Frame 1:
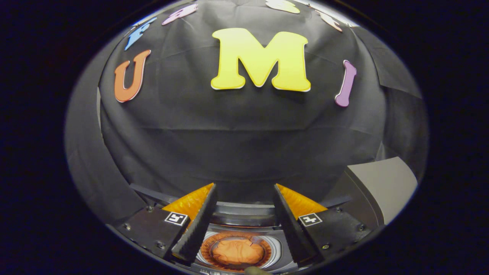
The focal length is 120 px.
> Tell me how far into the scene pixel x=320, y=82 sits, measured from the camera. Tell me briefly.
I'd estimate 15.1 in.
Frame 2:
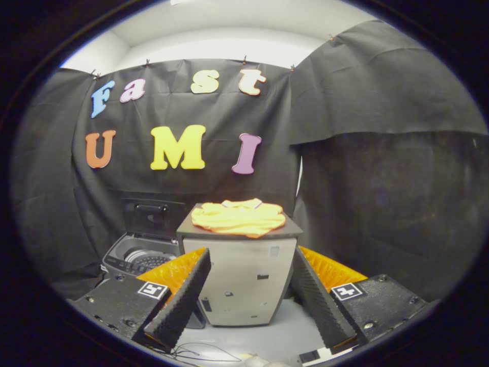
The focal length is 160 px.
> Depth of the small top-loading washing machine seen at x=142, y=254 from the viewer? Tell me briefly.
It's 25.7 in away.
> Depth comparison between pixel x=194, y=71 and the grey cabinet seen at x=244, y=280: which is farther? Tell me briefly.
Pixel x=194, y=71, I'd say.
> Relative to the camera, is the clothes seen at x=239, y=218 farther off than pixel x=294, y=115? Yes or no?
No.
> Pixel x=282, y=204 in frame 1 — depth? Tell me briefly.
Roughly 3.9 in from the viewpoint.
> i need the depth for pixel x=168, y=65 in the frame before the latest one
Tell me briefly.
It's 12.3 in away.
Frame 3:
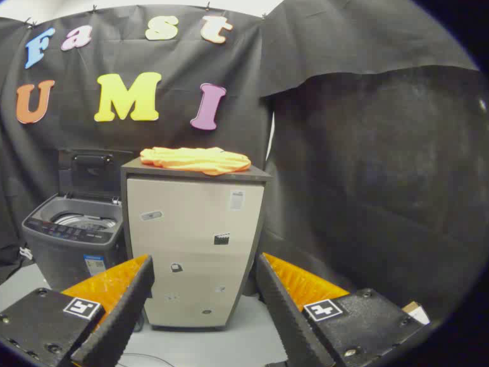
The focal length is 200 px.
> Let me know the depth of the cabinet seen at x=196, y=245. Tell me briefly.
That's 19.4 in.
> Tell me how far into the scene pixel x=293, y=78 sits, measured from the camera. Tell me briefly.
That's 28.0 in.
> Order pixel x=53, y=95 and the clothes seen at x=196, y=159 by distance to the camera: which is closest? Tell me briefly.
Closer: the clothes seen at x=196, y=159
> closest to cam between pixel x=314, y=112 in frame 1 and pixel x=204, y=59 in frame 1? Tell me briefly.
That would be pixel x=204, y=59 in frame 1.
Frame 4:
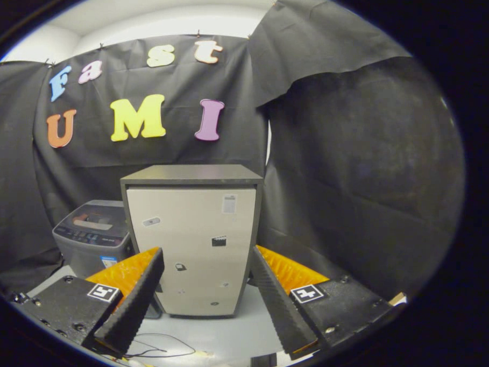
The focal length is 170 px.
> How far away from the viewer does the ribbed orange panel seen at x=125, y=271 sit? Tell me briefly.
Maybe 3.4 in.
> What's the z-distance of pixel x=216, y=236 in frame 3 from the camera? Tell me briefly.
I'd say 19.7 in.
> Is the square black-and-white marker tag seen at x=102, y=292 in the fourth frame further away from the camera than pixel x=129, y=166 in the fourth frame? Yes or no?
No.
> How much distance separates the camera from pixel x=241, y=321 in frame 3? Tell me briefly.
I'd estimate 32.2 in.
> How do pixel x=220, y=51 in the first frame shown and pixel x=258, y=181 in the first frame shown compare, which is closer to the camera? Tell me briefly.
Should be pixel x=220, y=51 in the first frame shown.
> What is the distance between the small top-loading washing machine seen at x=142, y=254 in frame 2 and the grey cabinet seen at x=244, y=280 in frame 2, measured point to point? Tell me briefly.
~22.5 in
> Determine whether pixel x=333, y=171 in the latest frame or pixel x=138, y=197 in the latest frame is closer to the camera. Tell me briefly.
That's pixel x=138, y=197 in the latest frame.
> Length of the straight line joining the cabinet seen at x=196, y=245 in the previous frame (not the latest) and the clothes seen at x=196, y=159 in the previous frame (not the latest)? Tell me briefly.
Approximately 10.0 in.
